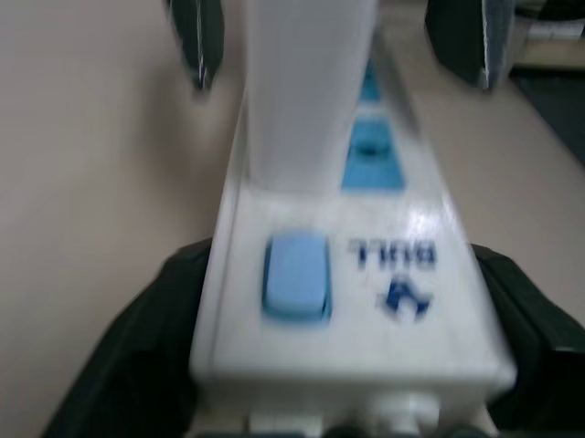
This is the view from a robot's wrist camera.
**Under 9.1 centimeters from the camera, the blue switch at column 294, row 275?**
Yes.

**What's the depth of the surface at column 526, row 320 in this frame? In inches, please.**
About 2.5 inches from the camera.

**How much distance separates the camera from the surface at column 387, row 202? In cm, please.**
About 8.7 centimeters.

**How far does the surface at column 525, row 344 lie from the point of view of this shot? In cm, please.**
The camera is 6.2 centimeters from the surface at column 525, row 344.

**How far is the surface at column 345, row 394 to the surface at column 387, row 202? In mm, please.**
Roughly 44 millimeters.

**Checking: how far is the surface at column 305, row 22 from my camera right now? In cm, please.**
5.9 centimeters or so.

